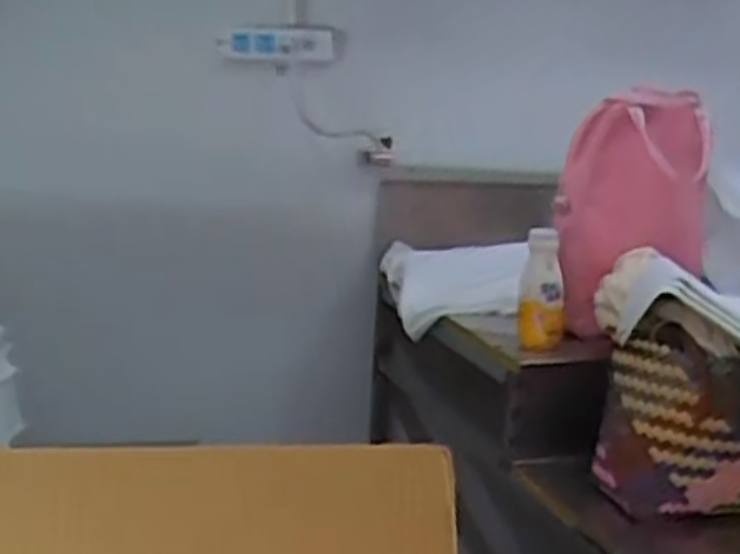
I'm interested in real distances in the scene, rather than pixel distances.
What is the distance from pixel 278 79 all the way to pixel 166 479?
56.50 inches

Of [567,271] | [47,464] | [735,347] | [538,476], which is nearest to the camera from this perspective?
[47,464]

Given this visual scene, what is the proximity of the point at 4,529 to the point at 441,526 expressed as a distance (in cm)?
21.7

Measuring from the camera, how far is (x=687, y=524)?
110.3 cm

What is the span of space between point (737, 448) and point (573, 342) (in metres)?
0.32

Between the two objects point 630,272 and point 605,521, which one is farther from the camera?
point 630,272

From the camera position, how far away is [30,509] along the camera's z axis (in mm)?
466

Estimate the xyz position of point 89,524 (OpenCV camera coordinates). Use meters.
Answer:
(-0.137, 0.121, 0.477)

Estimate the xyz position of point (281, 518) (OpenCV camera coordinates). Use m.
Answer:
(-0.046, 0.125, 0.501)

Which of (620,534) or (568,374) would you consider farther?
(568,374)

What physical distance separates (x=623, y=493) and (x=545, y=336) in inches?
10.58

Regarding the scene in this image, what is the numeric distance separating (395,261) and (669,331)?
0.68m

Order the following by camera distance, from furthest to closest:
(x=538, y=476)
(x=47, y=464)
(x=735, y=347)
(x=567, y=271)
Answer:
(x=567, y=271) → (x=538, y=476) → (x=735, y=347) → (x=47, y=464)

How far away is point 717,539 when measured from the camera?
3.656ft

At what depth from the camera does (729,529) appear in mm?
1109

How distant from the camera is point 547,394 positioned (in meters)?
1.27

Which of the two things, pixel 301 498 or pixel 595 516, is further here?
pixel 595 516

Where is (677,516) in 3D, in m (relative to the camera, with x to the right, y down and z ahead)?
(0.350, 0.273, 1.096)

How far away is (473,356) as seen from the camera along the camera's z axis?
1.39m

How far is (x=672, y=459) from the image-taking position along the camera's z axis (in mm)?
1081

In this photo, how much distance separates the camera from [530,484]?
3.890 feet

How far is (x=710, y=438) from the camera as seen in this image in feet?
3.49

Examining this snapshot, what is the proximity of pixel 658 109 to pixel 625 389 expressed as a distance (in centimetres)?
49.4
